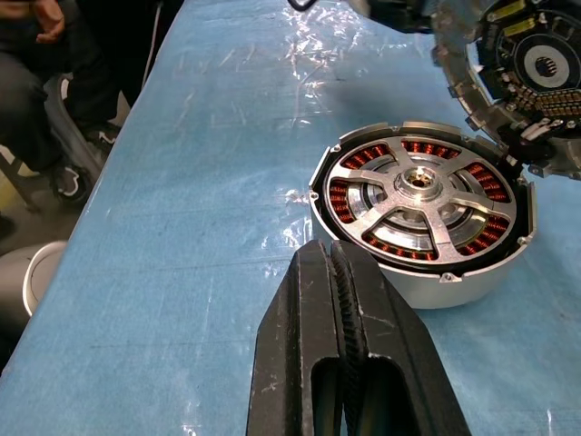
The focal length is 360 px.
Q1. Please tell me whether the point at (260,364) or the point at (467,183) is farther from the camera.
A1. The point at (467,183).

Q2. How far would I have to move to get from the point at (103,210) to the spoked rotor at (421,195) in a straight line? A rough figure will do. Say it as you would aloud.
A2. One hundred seventy-six millimetres.

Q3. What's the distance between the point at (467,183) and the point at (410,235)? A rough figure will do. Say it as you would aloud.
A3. Thirty-eight millimetres.

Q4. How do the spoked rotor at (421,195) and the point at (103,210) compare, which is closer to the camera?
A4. The spoked rotor at (421,195).

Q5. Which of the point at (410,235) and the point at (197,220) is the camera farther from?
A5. The point at (197,220).

